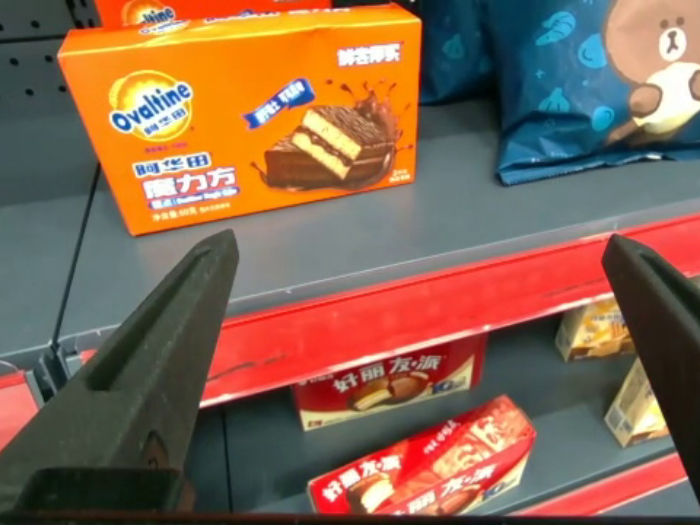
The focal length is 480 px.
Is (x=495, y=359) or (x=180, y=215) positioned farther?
(x=495, y=359)

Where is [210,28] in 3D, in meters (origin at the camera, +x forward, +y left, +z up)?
(0.240, 0.068, 0.115)

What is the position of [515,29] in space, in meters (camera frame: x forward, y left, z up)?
(0.311, -0.112, 0.157)

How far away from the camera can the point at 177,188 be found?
27.2cm

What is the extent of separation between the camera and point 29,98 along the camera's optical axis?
0.414 meters

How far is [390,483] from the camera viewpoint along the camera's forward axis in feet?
1.527

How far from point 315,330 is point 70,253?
14.6 centimetres

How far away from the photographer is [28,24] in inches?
15.25

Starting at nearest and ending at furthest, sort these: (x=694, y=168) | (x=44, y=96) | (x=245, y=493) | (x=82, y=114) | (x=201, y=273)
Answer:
(x=201, y=273), (x=82, y=114), (x=694, y=168), (x=44, y=96), (x=245, y=493)

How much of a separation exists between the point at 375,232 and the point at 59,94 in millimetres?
315

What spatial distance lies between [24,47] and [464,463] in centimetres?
53.3

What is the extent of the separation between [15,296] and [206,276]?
201 mm

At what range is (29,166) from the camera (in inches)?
14.03

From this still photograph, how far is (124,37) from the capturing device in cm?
23.3

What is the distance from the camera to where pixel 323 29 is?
248 millimetres

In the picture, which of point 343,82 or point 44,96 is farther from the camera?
point 44,96

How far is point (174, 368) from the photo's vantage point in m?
0.088

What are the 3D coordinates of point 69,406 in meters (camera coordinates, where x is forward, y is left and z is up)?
(0.074, 0.041, -0.021)

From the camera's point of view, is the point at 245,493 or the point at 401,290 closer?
the point at 401,290

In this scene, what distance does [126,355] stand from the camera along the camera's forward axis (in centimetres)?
8.6

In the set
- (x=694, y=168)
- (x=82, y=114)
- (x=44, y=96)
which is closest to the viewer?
(x=82, y=114)

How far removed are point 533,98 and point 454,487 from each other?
0.380 metres

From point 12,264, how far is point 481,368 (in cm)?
56.9
